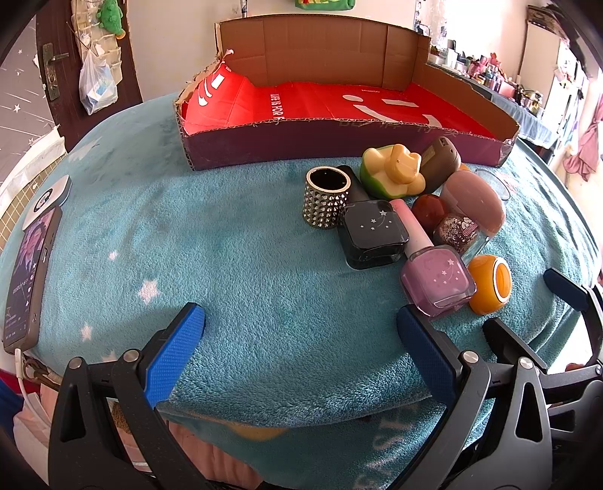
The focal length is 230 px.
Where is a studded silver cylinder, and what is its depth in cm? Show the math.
Pixel: (317, 194)
Edge pixels: (323, 228), (329, 166)
Size in pixels = sqrt((329 - 323)^2 + (228 - 166)^2) = 62 px
Physical size: about 3.7 cm
Distance from the camera = focal length * physical size / size in pixels = 230 * 3.7 / 62 = 13.7 cm
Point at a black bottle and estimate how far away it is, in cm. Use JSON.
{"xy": [373, 235], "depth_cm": 11.6}
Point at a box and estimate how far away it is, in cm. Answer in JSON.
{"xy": [294, 85], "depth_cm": 32.3}
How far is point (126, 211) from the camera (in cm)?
15.2
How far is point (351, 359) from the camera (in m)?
0.094
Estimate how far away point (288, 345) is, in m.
0.098
